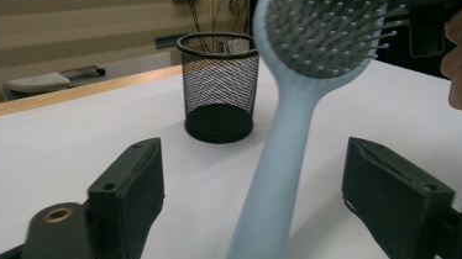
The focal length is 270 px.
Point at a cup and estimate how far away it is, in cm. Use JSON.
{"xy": [219, 84], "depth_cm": 26.1}
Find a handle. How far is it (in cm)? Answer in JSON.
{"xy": [281, 158], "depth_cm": 14.4}
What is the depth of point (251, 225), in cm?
13.5
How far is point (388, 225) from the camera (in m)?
0.077
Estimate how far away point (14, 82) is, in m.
1.602
